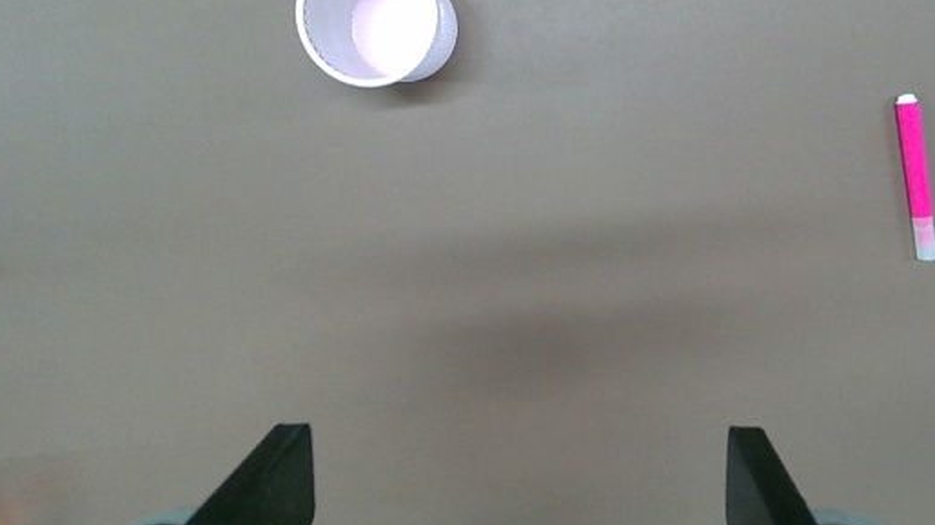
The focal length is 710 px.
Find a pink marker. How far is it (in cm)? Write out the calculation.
Pixel: (910, 122)
Endpoints: (906, 94), (928, 260)
Apparent span = √((928 - 906)² + (260 - 94)²) = 167 px
Physical span ≈ 13.7 cm
Depth = focal length · physical span / apparent span = 710 · 13.7 / 167 = 58.2 cm
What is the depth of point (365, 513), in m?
0.604
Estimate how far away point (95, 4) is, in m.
0.531
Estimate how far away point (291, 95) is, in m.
0.543
